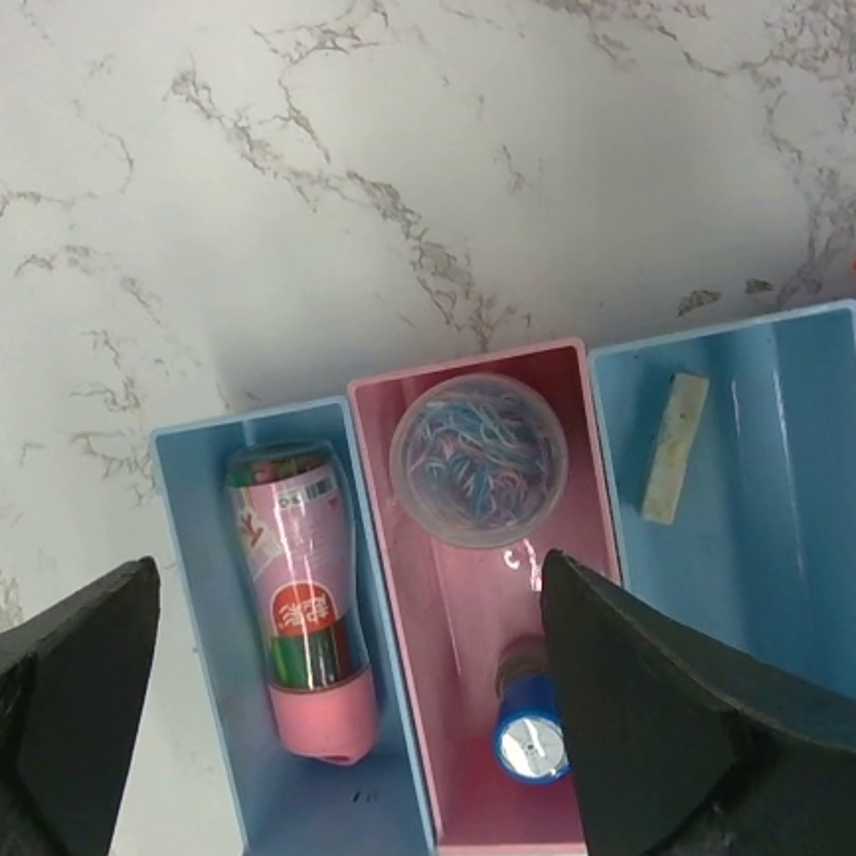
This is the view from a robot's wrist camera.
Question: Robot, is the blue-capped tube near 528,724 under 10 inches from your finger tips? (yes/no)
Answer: Yes.

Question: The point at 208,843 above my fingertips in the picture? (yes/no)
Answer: No.

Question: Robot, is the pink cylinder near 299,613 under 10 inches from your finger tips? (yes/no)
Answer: Yes.

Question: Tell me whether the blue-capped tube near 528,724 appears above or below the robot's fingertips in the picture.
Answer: Below.

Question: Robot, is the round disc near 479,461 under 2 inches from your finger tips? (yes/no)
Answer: No.

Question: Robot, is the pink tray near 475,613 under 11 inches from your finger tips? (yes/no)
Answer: Yes.

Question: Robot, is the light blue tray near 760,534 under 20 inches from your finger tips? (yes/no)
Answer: Yes.

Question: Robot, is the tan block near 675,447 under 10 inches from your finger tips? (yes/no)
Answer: Yes.

